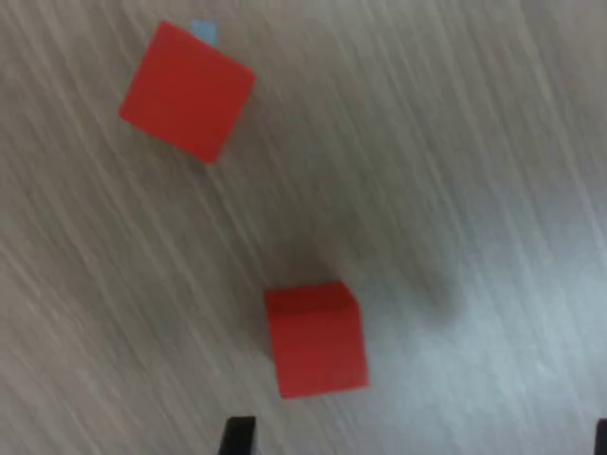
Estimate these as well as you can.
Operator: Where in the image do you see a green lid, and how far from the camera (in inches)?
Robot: not visible
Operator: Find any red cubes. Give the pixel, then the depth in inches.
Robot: <186, 90>, 6 inches
